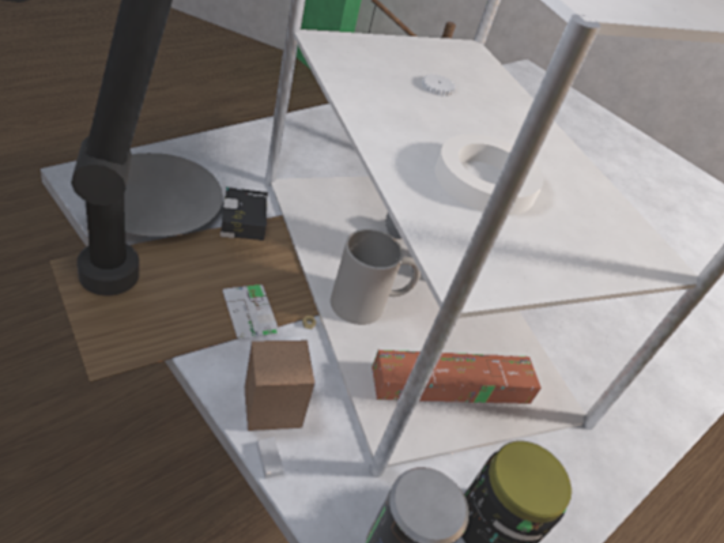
Who is nearer to the camera, the box seen at 278,384 or the can seen at 415,525?
A) the can B) the box
A)
Which is further off, the point at 357,252 or the point at 147,132?
A) the point at 357,252 B) the point at 147,132
B)
Tell me which of the point at 660,180 and the point at 170,211 is more distant from the lens.
A) the point at 660,180 B) the point at 170,211
A)
Estimate how far from the lens the point at 183,377 is.
A) 153 centimeters B) 76 centimeters
B)
Using depth, how far is the point at 357,252 from the can seen at 415,525?
A) 84 centimeters B) 39 centimeters
B)
How far from the point at 147,132 is the box seen at 278,384?
A) 217 centimeters B) 71 centimeters C) 124 centimeters
A)
Estimate depth: the point at 365,217.
A) 34 centimeters B) 59 centimeters C) 19 centimeters D) 102 centimeters
D)
